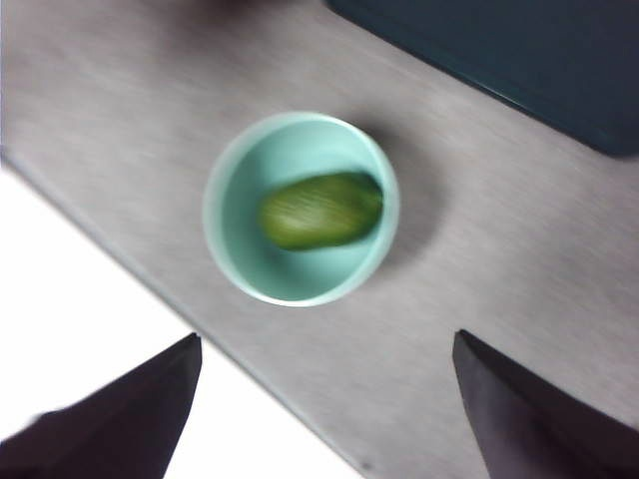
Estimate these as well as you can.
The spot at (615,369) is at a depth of 26 centimetres.
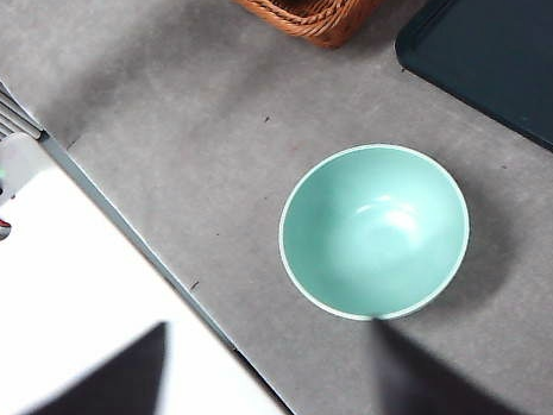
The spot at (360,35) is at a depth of 48 centimetres.
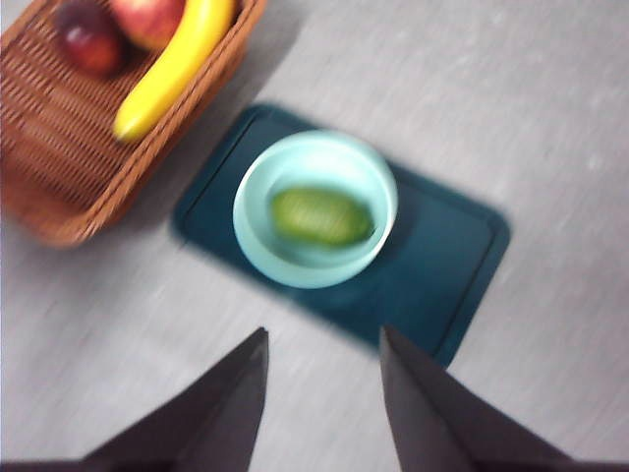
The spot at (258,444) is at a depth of 34 centimetres.
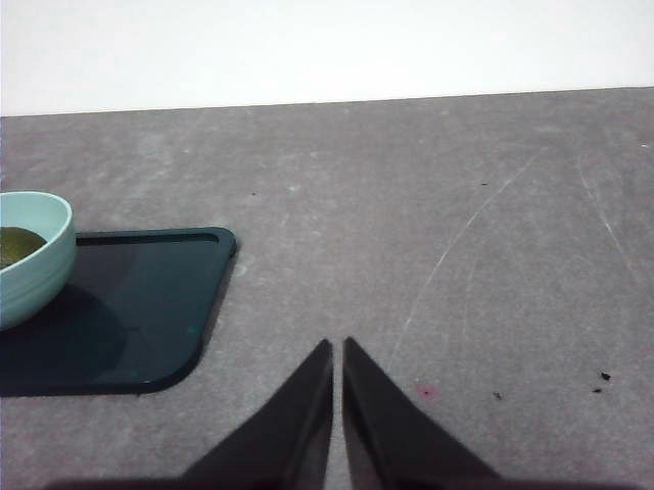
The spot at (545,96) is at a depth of 66 centimetres.
